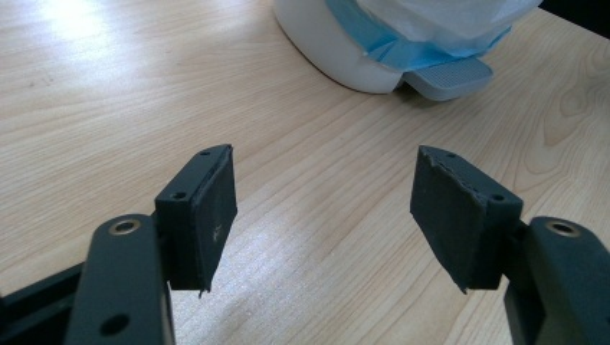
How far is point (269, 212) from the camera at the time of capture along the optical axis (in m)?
0.17

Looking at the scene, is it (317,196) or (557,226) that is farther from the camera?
(317,196)

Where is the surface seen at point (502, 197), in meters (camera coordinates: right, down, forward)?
(0.047, 0.006, 0.074)

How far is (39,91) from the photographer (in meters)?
0.20

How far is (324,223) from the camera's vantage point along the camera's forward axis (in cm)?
17.4

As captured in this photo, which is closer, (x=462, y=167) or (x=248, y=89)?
(x=462, y=167)

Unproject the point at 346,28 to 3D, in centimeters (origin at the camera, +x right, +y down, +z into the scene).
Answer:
(2.8, -9.8, 21.0)

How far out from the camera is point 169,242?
7.5 cm

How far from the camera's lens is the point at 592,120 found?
0.909ft

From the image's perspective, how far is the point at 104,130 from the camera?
0.622 feet

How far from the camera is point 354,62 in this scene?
227 millimetres

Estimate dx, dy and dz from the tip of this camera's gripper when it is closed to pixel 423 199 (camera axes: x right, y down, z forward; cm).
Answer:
(2.9, 0.7, -1.0)

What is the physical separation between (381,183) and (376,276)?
0.200ft

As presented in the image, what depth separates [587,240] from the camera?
65 millimetres

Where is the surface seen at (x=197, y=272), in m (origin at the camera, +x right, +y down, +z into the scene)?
(-0.027, 0.025, 0.078)

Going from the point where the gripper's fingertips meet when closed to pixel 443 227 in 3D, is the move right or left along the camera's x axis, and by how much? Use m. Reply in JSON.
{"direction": "right", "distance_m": 0.030}

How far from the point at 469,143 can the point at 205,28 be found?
24.0 cm

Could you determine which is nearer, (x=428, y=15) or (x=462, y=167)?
(x=462, y=167)

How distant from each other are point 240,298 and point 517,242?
0.12 meters

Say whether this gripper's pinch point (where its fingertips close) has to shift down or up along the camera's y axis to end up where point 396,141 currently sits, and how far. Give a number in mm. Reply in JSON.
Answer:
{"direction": "up", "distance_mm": 24}

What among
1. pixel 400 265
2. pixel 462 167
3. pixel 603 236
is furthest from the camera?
pixel 603 236

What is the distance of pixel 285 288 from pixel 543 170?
20.8 cm

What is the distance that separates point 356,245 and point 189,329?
0.09 m

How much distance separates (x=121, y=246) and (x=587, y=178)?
0.30m

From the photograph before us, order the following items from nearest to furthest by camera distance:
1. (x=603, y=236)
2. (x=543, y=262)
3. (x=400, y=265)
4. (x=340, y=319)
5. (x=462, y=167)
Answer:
(x=543, y=262) < (x=462, y=167) < (x=340, y=319) < (x=400, y=265) < (x=603, y=236)

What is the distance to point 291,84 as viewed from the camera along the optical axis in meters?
0.24

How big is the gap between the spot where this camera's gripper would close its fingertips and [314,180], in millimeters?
79
